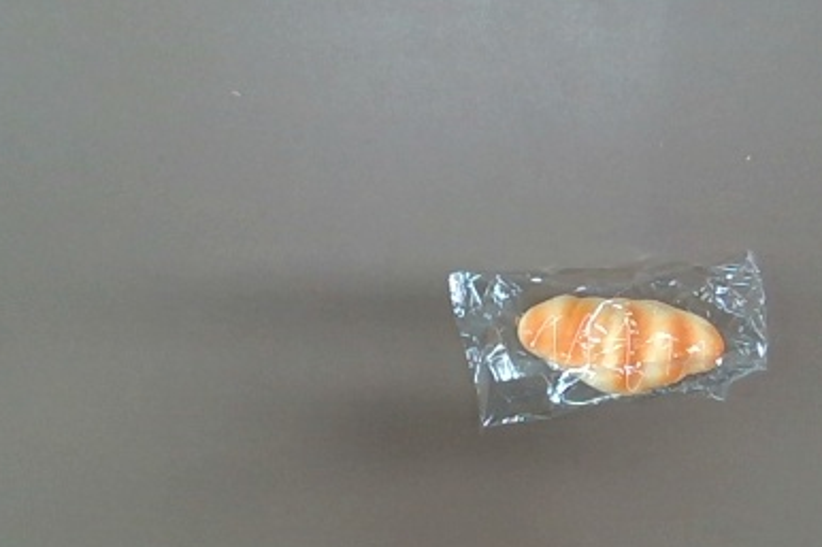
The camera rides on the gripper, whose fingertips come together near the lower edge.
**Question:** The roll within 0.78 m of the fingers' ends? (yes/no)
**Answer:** Yes

